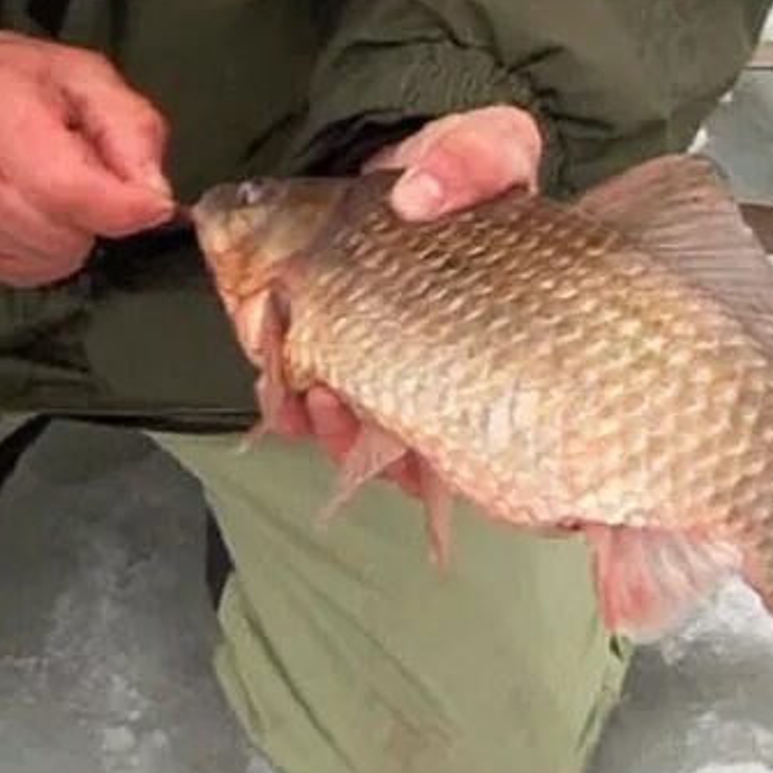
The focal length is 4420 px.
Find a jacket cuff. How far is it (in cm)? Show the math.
Location: (409, 102)
Edges: (308, 109), (536, 93)
Apparent size = √((536 - 308)² + (109 - 93)²) = 229 px
Real size ≈ 9.9 cm
Distance from the camera = focal length × real size / apparent size = 4420 × 9.9 / 229 = 191.1 cm
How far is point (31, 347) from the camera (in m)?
2.098
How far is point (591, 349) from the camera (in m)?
1.723
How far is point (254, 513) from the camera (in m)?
2.147
